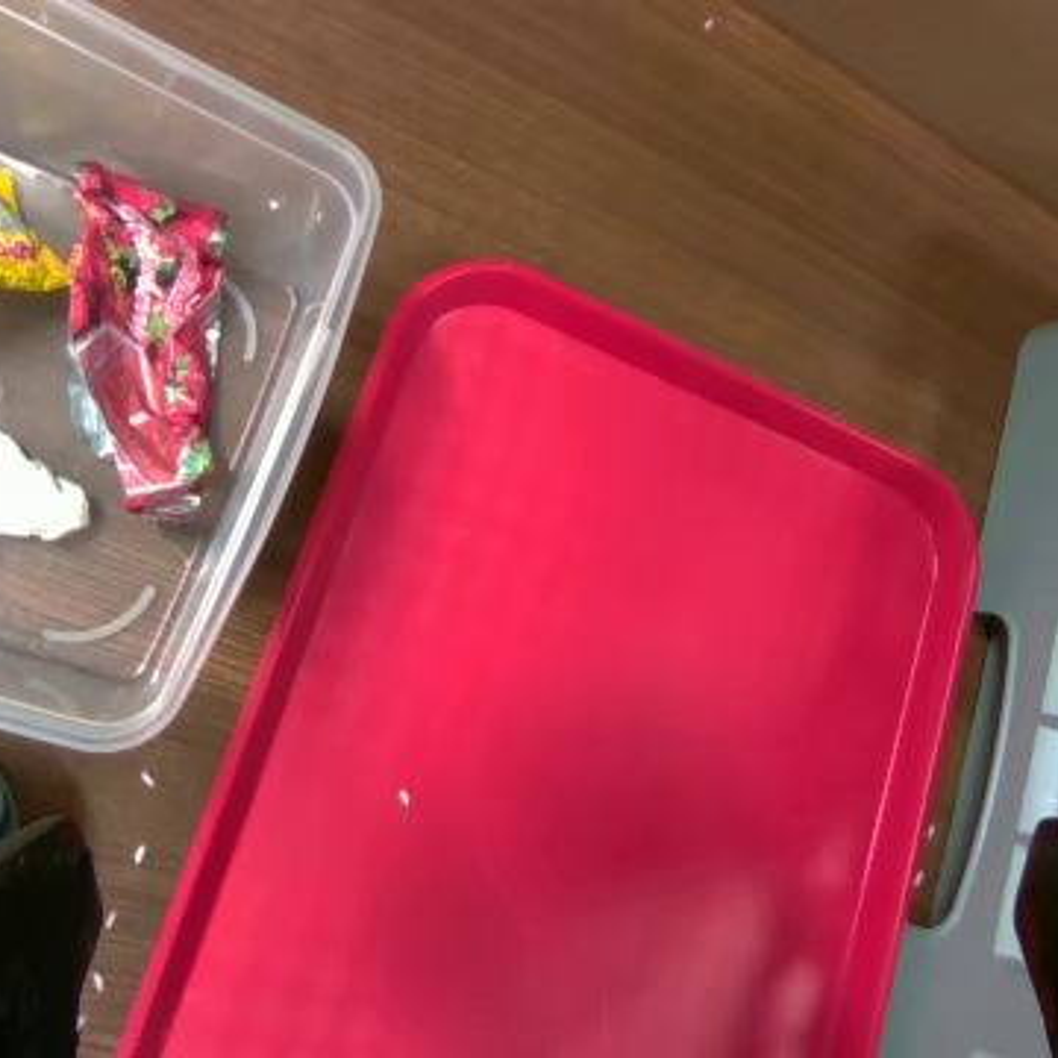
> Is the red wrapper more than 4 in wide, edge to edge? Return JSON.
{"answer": false}
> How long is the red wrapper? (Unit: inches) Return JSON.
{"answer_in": 4.3}
